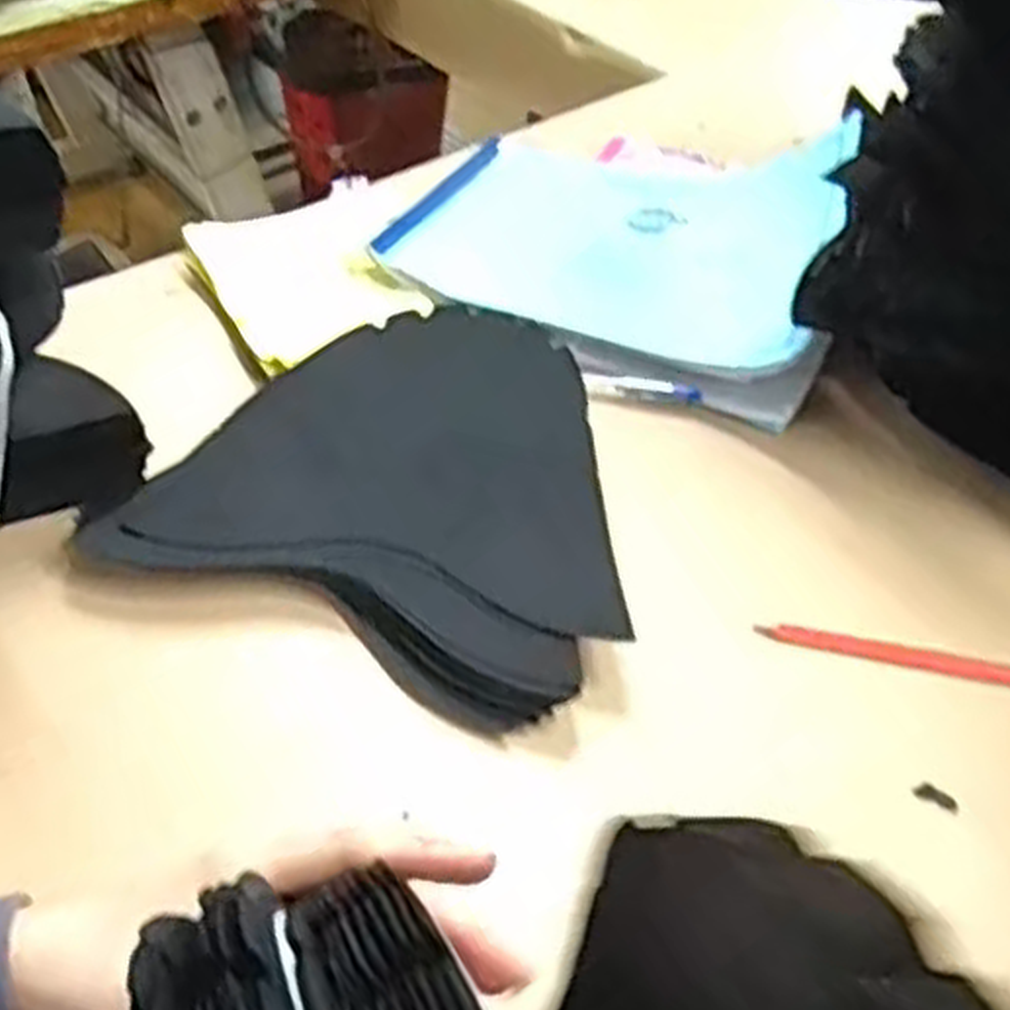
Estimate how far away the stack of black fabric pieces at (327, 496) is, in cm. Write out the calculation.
Edges: (73, 546), (613, 546)
Physical span ≈ 29.3 cm
Span in the image = 613 − 73 = 540 px
Focal length ≈ 1180 px
Depth = focal length × physical span ÷ span in the image = 1180 × 29.3 ÷ 540 = 64.0 cm
